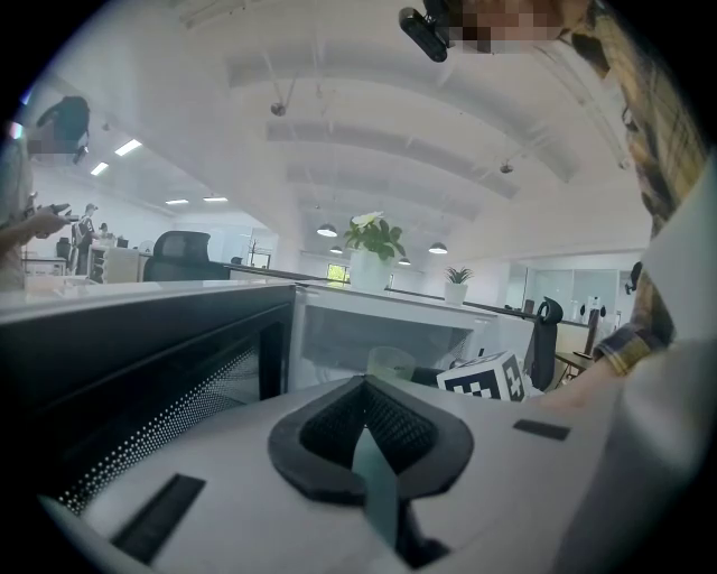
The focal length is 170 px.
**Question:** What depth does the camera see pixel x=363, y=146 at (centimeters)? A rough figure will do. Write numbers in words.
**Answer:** Two hundred seventy centimetres.

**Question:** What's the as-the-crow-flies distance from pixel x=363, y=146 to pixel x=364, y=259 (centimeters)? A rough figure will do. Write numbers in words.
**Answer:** Three hundred sixty-three centimetres.

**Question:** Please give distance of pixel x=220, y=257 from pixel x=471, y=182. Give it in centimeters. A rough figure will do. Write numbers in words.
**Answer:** Six hundred forty-six centimetres.

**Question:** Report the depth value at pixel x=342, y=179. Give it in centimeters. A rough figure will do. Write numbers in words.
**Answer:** Three hundred sixty-seven centimetres.

